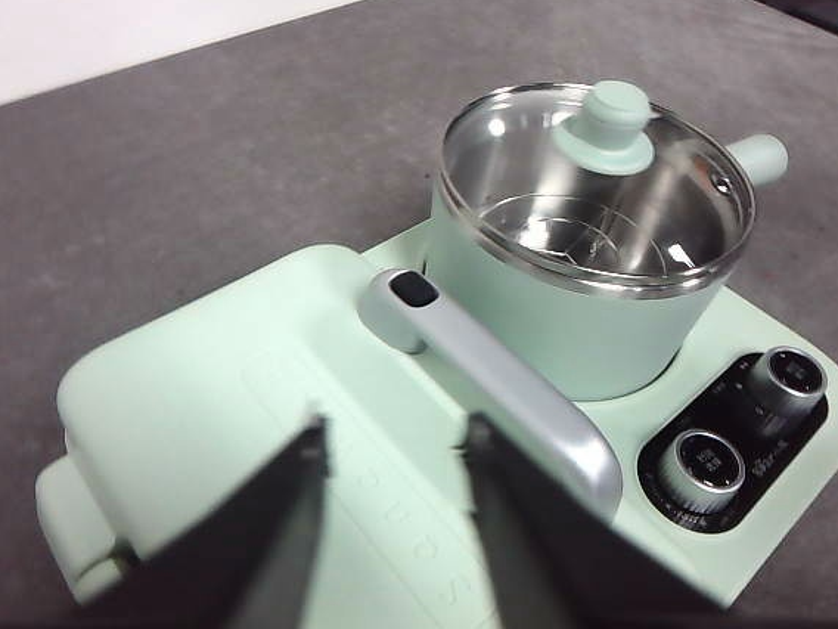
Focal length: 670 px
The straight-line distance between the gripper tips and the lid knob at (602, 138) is 231mm.
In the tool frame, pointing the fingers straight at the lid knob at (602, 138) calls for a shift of 94mm right and 21mm up.
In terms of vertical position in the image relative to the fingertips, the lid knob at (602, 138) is further up.
